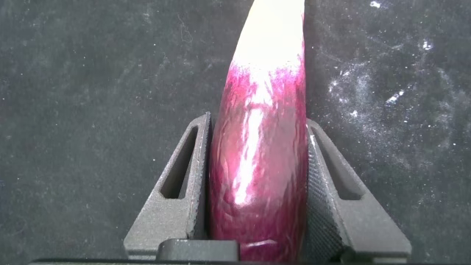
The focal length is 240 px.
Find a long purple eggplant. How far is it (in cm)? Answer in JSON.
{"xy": [259, 146], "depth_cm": 9.4}
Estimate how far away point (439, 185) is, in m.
0.123
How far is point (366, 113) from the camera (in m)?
0.131
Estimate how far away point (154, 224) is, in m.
0.075
